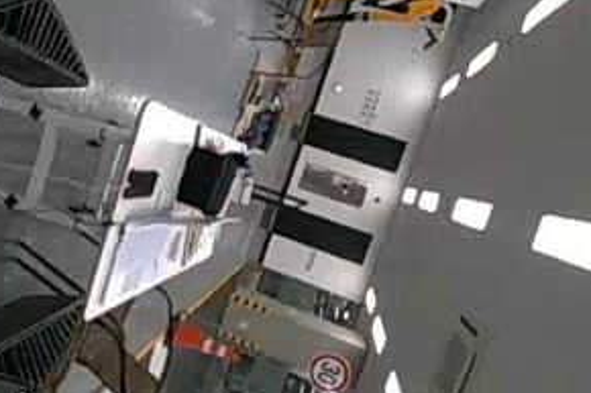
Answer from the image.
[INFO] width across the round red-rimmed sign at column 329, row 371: 0.4 metres
